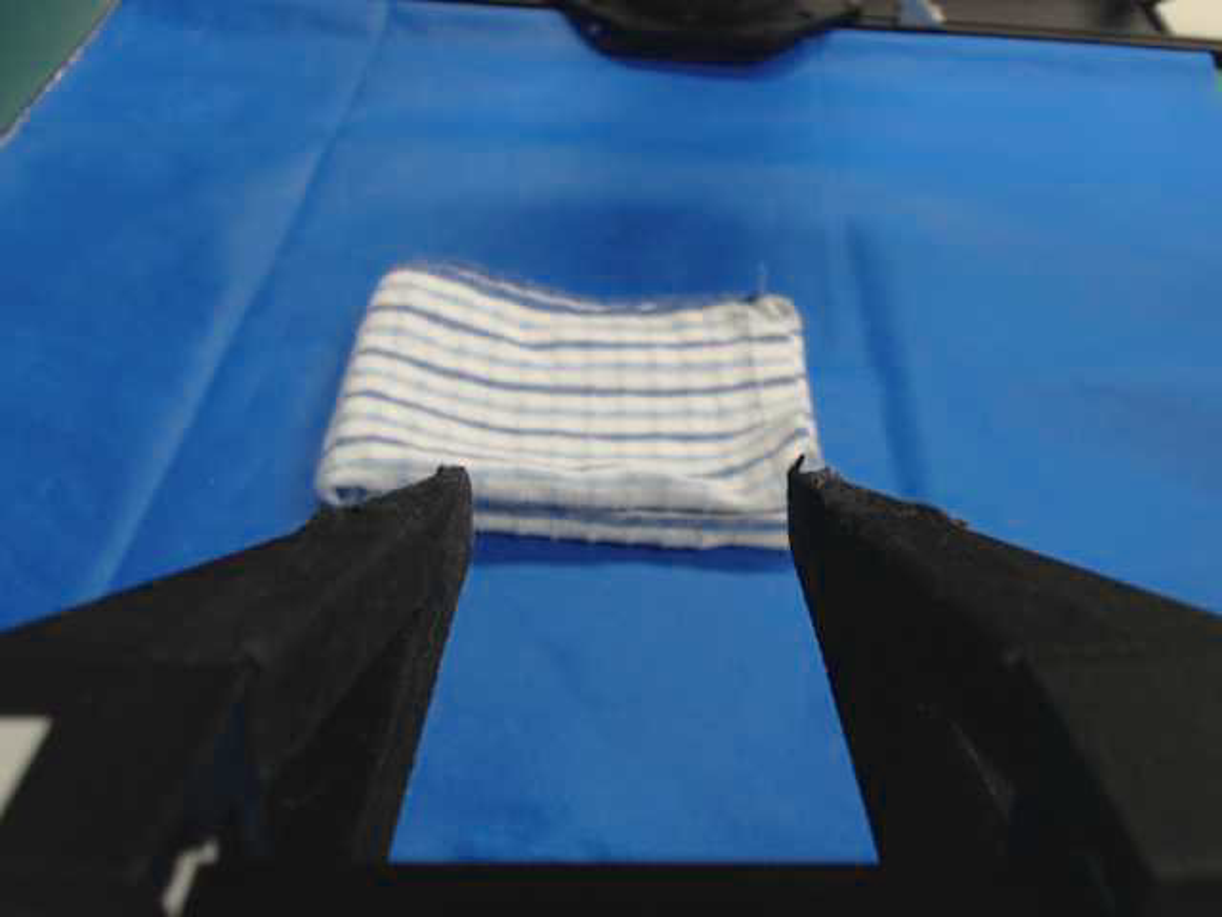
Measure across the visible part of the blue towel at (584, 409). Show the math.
Actual span ≈ 18.1 cm
Endpoints: (339, 389), (813, 429)
Apparent span = √((813 − 339)² + (429 − 389)²) = 476 px
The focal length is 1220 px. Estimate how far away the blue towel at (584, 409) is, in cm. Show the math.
Depth = focal length × actual span / apparent span = 1220 × 18.1 / 476 = 46.4 cm
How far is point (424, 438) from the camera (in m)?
0.468
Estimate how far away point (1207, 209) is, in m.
0.639
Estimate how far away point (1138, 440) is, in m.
0.499
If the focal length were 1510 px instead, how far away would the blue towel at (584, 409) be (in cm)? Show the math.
Depth = focal length × actual span / apparent span = 1510 × 18.1 / 476 = 57.4 cm
